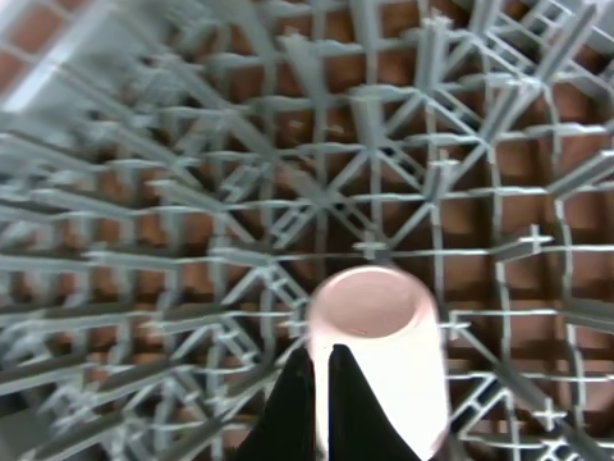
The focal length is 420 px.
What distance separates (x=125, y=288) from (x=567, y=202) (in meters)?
0.309

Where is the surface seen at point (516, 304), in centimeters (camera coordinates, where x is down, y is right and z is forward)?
(4.7, 13.3, 25.7)

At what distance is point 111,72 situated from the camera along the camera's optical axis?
312 mm

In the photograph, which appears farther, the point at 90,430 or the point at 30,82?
the point at 30,82

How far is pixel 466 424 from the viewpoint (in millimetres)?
243

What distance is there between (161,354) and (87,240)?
0.347 feet

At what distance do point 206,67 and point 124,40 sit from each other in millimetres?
60

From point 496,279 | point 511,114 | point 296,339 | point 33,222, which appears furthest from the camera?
point 33,222

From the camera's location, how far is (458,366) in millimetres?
256

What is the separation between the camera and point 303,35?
0.302 metres

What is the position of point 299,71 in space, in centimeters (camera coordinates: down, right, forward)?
(-9.9, -0.4, 25.6)

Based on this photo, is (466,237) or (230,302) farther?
(230,302)

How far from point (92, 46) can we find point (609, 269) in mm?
378

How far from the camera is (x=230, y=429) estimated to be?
281 millimetres

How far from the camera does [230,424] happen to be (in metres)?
0.278

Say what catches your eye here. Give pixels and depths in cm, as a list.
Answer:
- small pink cup (379, 346): 17.4 cm

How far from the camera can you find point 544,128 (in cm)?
25.0

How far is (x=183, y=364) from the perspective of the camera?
0.292 m
